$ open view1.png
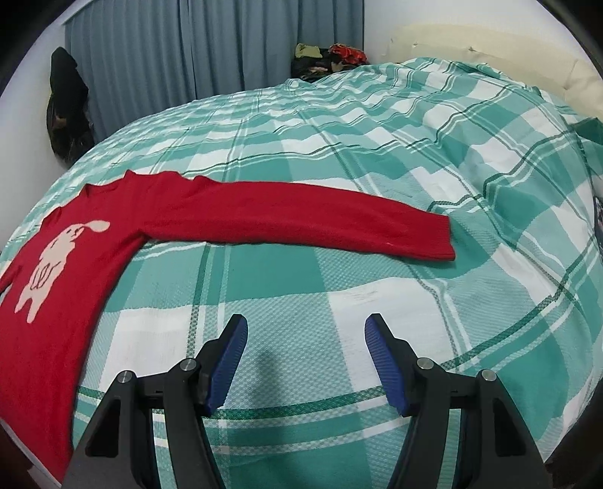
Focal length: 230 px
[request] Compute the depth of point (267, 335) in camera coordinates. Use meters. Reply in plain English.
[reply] The picture puts point (267, 335) at a depth of 0.142 m.
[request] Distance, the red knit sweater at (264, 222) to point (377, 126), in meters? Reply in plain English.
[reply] The real-world distance between the red knit sweater at (264, 222) and point (377, 126) is approximately 0.356 m.
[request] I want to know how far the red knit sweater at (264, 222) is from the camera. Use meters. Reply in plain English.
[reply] Along the camera's viewing axis, the red knit sweater at (264, 222) is 0.208 m out.
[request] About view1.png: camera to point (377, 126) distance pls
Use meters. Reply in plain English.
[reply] Point (377, 126) is at a depth of 0.400 m.
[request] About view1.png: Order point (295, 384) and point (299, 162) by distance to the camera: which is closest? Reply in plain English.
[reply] From the camera's viewpoint, the closer of point (295, 384) and point (299, 162) is point (295, 384).
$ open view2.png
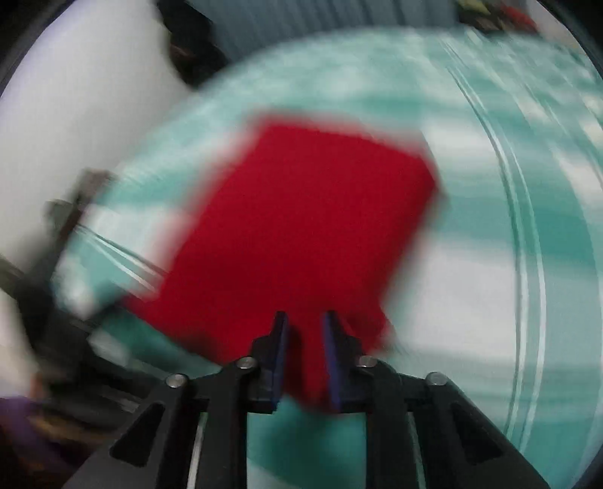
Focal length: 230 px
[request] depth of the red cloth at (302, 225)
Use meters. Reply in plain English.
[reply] From where the picture was taken, the red cloth at (302, 225) is about 0.152 m away.
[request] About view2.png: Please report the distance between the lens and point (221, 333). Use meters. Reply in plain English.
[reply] From the lens, point (221, 333) is about 0.135 m away.
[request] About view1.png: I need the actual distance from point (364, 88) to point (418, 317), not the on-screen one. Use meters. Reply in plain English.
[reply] distance from point (364, 88) to point (418, 317) is roughly 0.877 m
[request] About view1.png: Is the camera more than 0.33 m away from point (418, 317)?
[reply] no
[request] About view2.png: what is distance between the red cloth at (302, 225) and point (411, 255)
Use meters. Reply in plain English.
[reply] Straight-line distance, the red cloth at (302, 225) to point (411, 255): 0.072 m.
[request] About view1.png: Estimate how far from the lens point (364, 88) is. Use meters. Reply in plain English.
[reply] Point (364, 88) is at a depth of 0.678 m.
